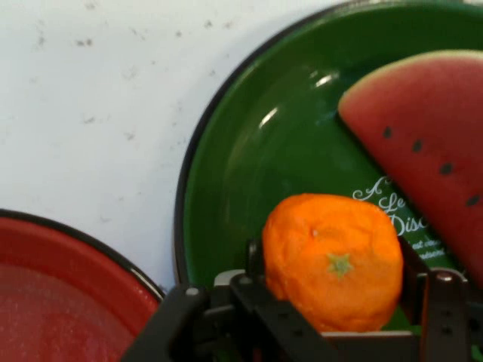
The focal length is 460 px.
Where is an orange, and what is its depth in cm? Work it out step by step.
Pixel: (333, 256)
Edge pixels: (265, 262), (402, 262)
Span in pixels = 402 − 265 = 137 px
True span ≈ 5.3 cm
Distance = focal length × true span / span in pixels = 460 × 5.3 / 137 = 17.8 cm
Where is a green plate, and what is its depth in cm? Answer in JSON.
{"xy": [270, 141], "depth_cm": 24.0}
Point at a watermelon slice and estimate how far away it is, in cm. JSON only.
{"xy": [413, 111], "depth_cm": 21.6}
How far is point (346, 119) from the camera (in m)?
0.24
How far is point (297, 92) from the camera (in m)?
0.24
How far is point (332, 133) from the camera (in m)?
0.24
